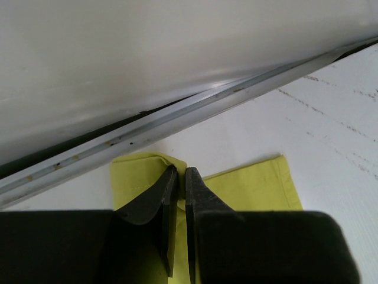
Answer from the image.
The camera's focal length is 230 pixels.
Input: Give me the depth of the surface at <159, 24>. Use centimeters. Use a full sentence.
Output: The distance between the camera and the surface at <159, 24> comes out to 14.2 cm.
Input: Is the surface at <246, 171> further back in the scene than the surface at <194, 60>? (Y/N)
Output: Y.
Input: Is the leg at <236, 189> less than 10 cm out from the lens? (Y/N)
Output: N.
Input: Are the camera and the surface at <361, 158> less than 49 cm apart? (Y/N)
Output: Y.
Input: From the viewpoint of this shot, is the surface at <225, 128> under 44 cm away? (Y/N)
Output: Y.
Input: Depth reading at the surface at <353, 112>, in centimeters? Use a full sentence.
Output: In camera coordinates, the surface at <353, 112> has a depth of 25.7 cm.
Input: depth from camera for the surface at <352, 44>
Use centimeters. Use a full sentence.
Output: Relative to the camera, the surface at <352, 44> sits at a depth of 27.5 cm.
